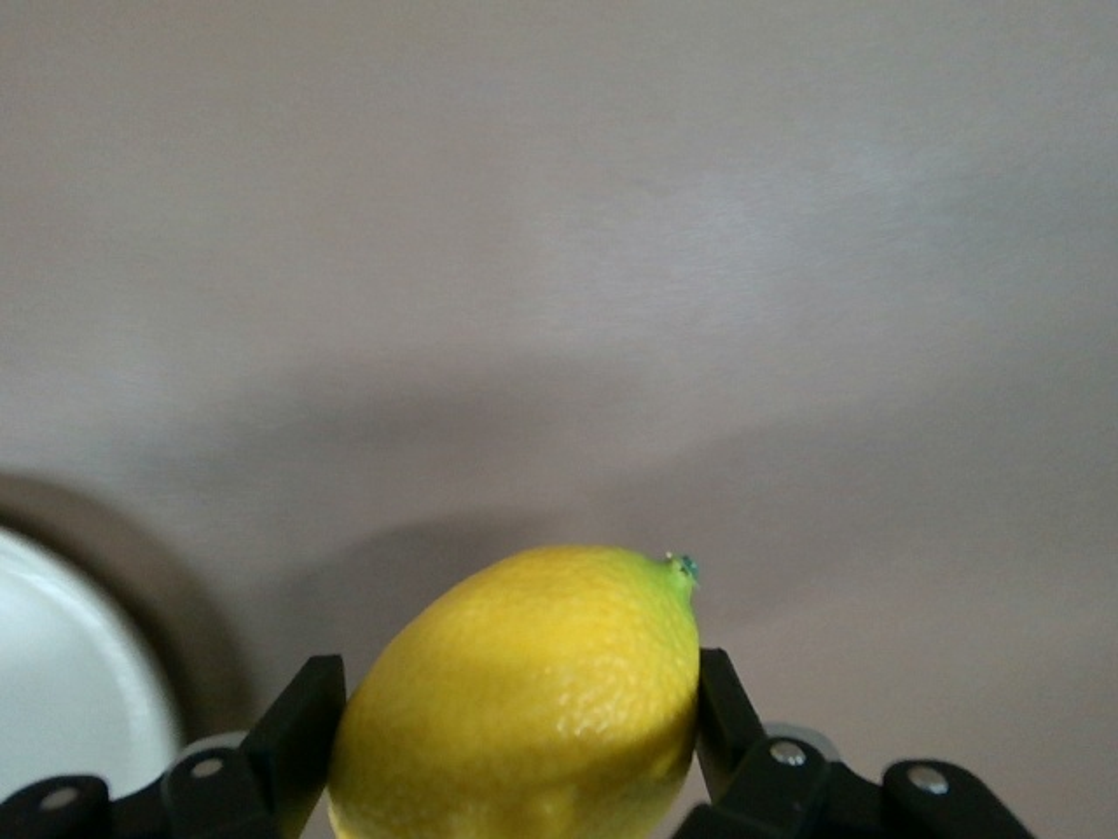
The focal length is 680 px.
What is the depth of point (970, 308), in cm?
23.7
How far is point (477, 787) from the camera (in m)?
0.109
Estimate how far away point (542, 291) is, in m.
0.233
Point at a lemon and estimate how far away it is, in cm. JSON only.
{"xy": [526, 712], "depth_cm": 11.3}
